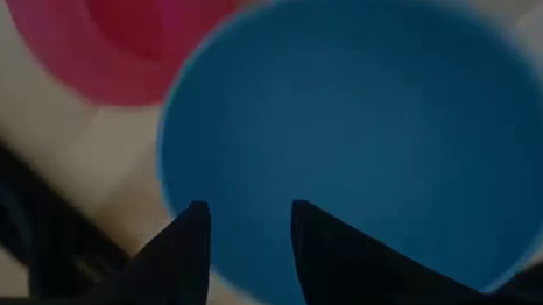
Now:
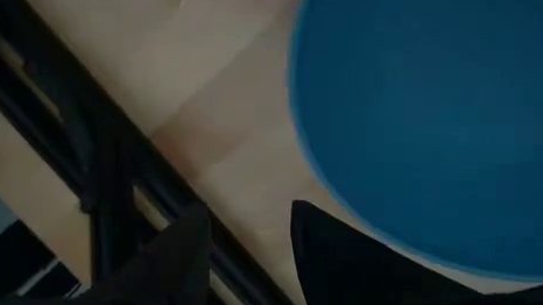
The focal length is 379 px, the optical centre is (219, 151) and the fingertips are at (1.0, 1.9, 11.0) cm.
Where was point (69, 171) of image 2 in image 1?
[22, 251]
